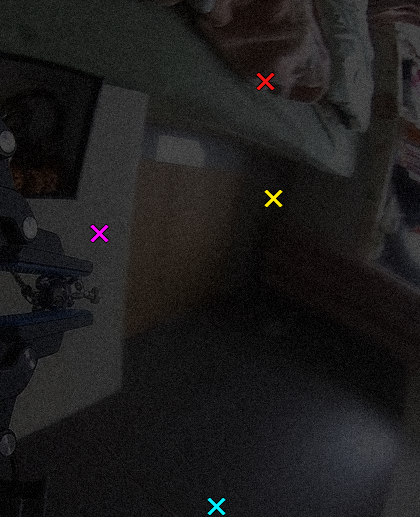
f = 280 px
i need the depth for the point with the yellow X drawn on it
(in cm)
roughly 167.5 centimetres
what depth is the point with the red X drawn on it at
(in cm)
roughly 39.7 centimetres
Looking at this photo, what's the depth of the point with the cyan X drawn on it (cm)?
roughly 50.8 centimetres
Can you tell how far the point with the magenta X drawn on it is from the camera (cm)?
roughly 29.4 centimetres
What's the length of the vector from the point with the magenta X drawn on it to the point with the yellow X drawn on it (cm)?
roughly 151.0 centimetres
